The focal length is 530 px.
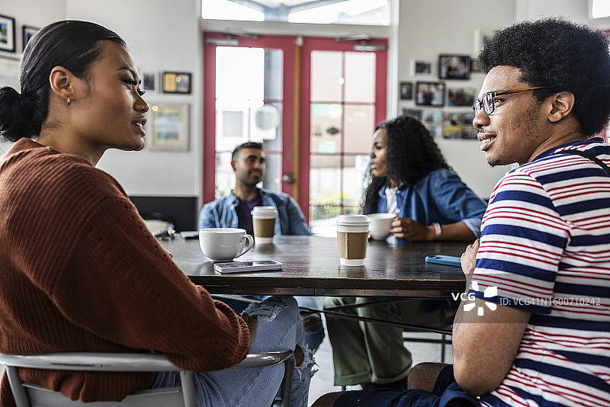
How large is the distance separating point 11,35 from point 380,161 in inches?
125

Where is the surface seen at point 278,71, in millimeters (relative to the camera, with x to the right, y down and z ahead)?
(-242, -1217, 4867)

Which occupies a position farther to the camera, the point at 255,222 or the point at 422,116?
the point at 422,116

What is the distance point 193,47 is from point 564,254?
14.1ft

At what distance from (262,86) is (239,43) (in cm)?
43

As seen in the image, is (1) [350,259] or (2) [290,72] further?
(2) [290,72]

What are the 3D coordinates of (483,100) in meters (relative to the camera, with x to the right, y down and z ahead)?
(0.39, -0.22, 1.15)

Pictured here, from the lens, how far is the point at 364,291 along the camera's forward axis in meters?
1.24

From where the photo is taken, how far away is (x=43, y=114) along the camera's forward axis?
109 cm

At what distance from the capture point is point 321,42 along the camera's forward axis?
15.9 ft

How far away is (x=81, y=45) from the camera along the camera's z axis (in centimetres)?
107

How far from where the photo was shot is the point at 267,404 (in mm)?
1180

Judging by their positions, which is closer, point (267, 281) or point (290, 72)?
point (267, 281)

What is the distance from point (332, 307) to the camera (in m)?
2.16

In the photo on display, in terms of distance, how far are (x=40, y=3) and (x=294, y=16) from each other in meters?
2.13

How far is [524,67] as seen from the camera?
1.08m

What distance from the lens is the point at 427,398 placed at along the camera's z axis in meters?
1.05

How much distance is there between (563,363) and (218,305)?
607 mm

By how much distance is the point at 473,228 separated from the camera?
2016 mm

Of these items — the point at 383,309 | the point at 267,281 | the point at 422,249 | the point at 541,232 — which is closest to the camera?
the point at 541,232

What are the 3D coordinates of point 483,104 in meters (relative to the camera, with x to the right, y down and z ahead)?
(0.39, -0.22, 1.16)

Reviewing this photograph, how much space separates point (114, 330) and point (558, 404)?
724 millimetres

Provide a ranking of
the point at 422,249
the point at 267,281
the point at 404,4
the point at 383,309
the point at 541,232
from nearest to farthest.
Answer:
the point at 541,232 < the point at 267,281 < the point at 422,249 < the point at 383,309 < the point at 404,4
